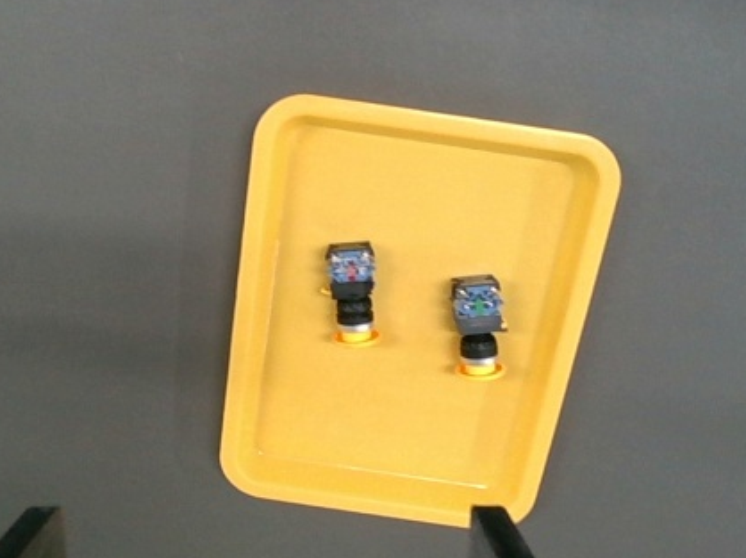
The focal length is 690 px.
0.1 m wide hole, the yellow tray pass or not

nope

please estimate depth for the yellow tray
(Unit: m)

~0.590 m

